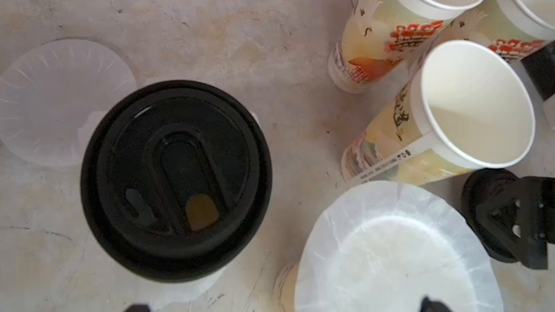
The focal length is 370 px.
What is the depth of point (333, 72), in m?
0.42
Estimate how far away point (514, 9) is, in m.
0.31
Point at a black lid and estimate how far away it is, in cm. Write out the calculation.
Location: (176, 181)
Endpoints: (102, 117), (248, 242)
Apparent size = √((248 - 102)² + (242 - 117)²) = 192 px
Real size ≈ 8.7 cm
Depth = focal length · real size / apparent size = 370 · 8.7 / 192 = 16.8 cm
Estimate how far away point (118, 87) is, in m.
0.36
